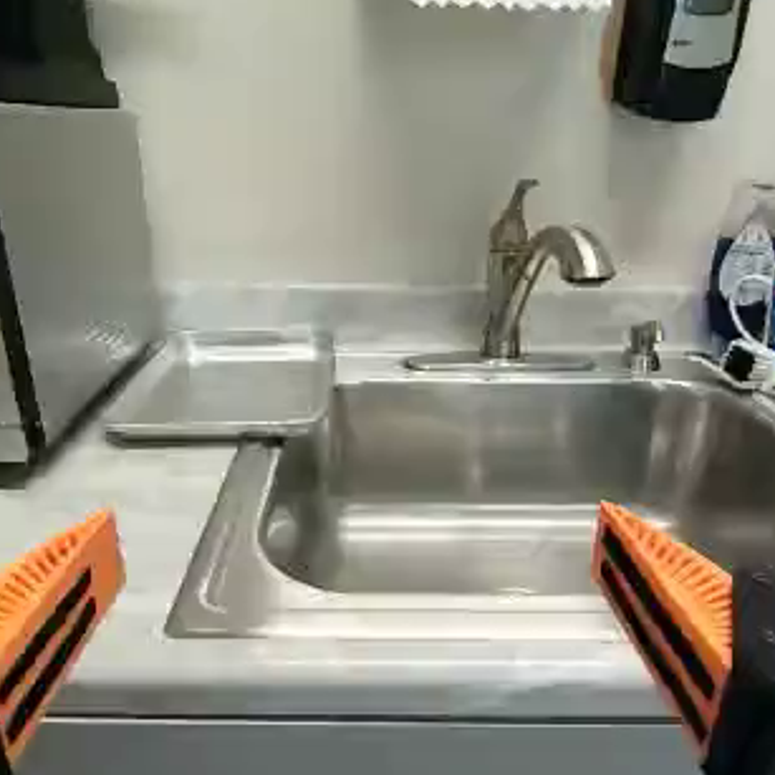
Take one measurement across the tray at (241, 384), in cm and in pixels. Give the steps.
Physical size: about 25.0 cm
Endpoints: (130, 389), (332, 380)
Apparent size = sqrt((332 - 130)^2 + (389 - 380)^2) = 202 px
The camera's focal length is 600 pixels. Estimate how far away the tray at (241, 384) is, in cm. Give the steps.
Depth = focal length * physical size / apparent size = 600 * 25.0 / 202 = 74.3 cm
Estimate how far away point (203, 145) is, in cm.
84.3
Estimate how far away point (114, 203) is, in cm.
71.8
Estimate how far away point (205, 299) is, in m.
0.910
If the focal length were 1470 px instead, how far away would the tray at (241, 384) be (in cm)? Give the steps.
Depth = focal length * physical size / apparent size = 1470 * 25.0 / 202 = 181.9 cm
